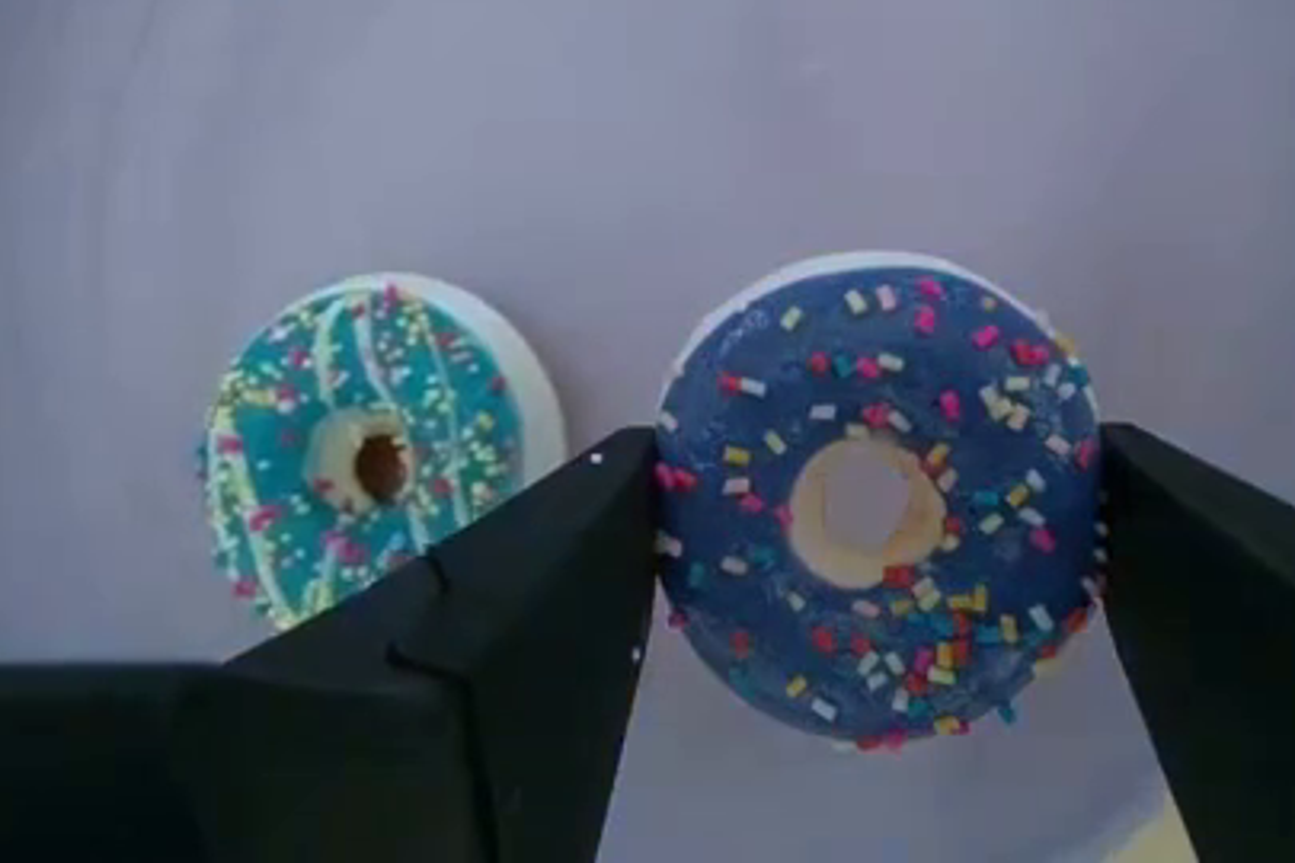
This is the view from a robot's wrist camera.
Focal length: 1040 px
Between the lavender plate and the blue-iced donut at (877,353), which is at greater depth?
lavender plate

